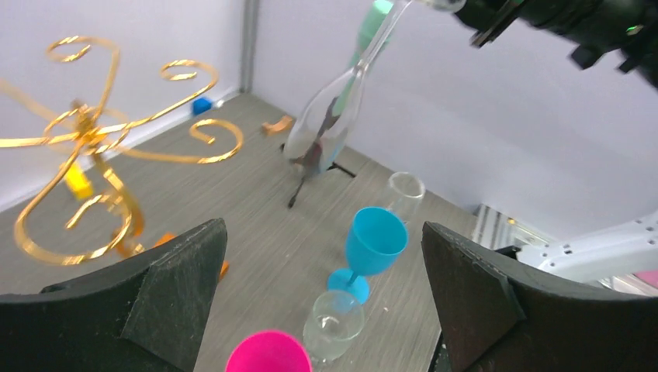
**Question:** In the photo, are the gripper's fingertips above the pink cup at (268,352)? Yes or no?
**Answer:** yes

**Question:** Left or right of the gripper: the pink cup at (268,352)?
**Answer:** left

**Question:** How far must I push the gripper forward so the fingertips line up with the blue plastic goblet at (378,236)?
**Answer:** about 0.19 meters

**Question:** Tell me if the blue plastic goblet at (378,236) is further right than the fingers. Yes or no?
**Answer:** yes

